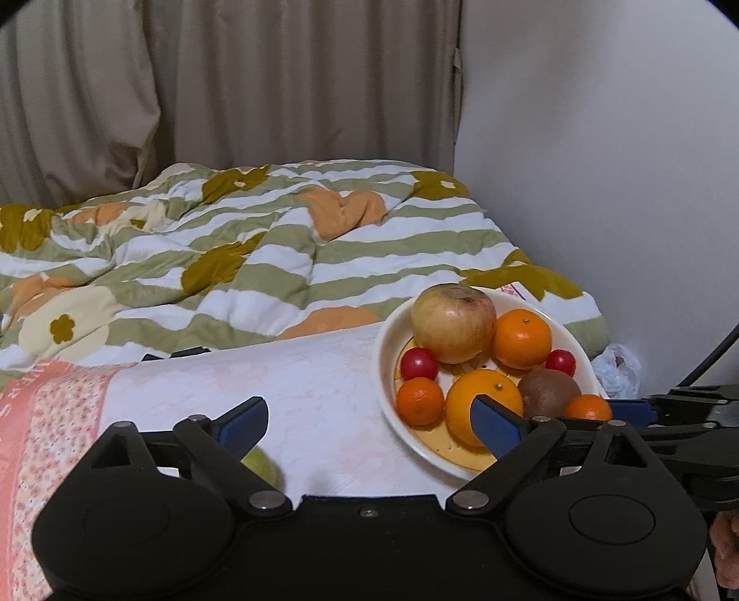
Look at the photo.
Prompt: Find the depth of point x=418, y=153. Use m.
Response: About 1.340 meters.

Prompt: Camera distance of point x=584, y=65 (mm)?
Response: About 528 millimeters.

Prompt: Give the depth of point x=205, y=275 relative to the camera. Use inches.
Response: About 25.4 inches.

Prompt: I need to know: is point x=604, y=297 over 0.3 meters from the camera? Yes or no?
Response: Yes.

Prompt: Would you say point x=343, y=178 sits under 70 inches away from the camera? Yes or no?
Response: Yes.

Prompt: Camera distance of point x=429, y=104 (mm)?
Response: About 1167 millimeters.

